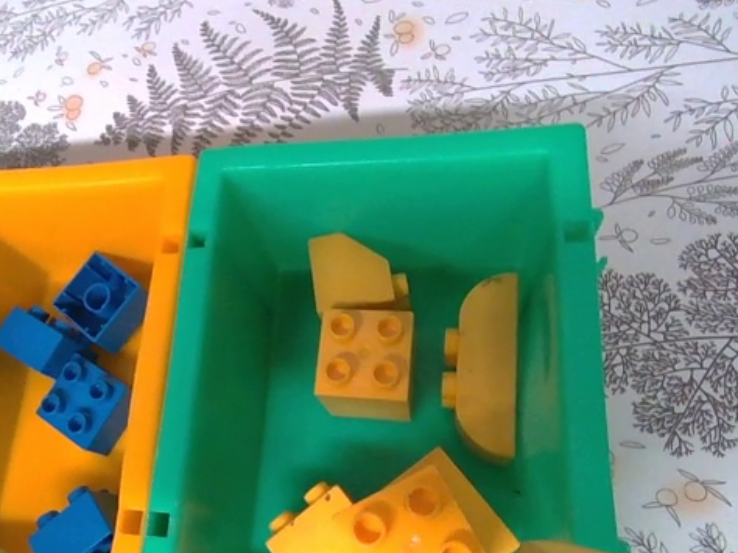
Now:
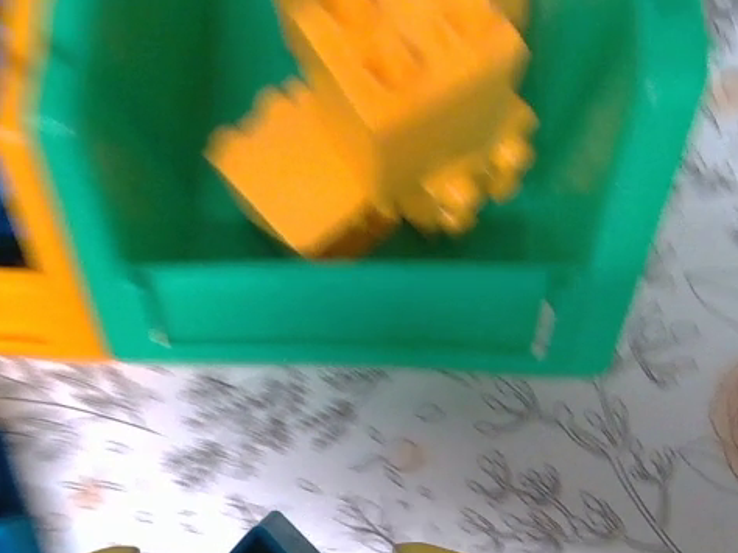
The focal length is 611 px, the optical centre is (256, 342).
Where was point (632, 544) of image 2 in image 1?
out of view
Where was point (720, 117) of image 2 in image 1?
[681, 516]
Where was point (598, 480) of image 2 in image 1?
out of view
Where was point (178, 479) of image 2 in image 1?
out of view
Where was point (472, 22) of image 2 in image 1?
[457, 550]
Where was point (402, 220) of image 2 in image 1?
out of view
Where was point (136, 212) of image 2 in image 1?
out of view
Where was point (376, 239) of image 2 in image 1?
out of view
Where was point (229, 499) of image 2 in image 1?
out of view
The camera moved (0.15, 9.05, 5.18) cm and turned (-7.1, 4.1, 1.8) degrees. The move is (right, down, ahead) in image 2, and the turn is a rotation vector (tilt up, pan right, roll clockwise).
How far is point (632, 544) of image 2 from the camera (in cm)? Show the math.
Match in image 1: out of view, so can't triangulate
Depth by eye ≈ 15.2 cm
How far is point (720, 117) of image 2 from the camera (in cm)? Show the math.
Match in image 1: (681, 516)
Lens distortion: small
With the camera's turn undone = (681, 516) rotated by (7.1, -4.1, -1.8) degrees = (613, 419)
Disparity in y = 419 - 117 = 302 px
Pixels from centre = 419 - 342 = 77 px
Depth = (focal length × move down - pixels from centre × move ahead) / disparity = (611 × 9.05 - 77 × 5.18) / 302 = (5529.55 - 398.86) / 302 = 5130.69 / 302 = 17.0 cm
